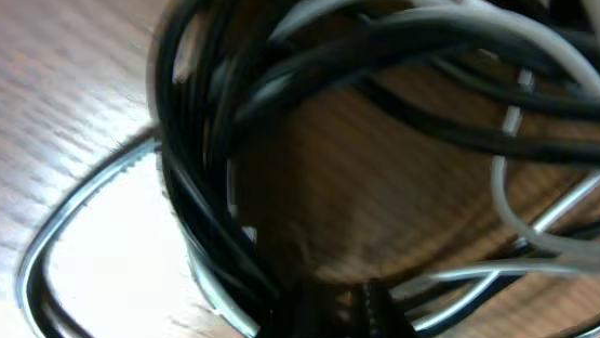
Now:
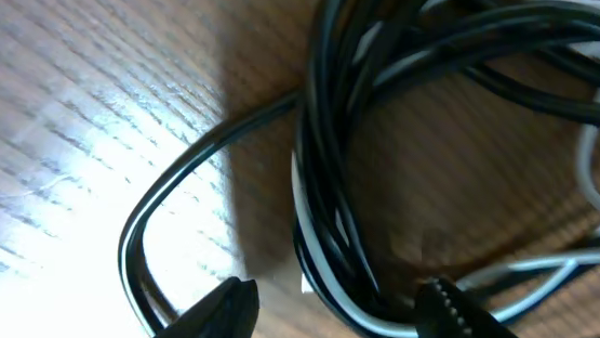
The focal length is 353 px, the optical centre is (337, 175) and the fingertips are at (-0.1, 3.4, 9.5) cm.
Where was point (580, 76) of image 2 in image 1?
[477, 91]
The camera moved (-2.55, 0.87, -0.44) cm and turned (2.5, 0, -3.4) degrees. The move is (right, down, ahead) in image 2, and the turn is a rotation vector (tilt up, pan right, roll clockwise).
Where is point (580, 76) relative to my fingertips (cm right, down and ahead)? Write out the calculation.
In image 1: (477, 91)
Lens distortion: small
Without the rotation = (477, 91) rotated by (-2.5, 0, 3.4) degrees = (480, 115)
Disparity in x = 480 − 580 = -100 px
Pixels from centre = 480 − 337 = 143 px
Depth = (focal length × move right − pixels from centre × move ahead) / disparity = (353 × (-2.55) − 143 × (-0.44)) / (-100) = (-900.15 − (-62.92)) / (-100) = -837.23 / (-100) = 8.4 cm
Right of the camera = (x − centre x) × depth / focal length = (580 − 337) × 8.4 / 353 = 5.8 cm
Down from the camera = (y − centre y) × depth / focal length = (76 − 175) × 8.4 / 353 = -2.4 cm
From the fingertips = (right, down, depth) − fingertips = (5.8, -2.4, 8.4) − (-0.1, 3.4, 9.5) = (5.9, -5.8, -1.1) cm
Between the fingers? no
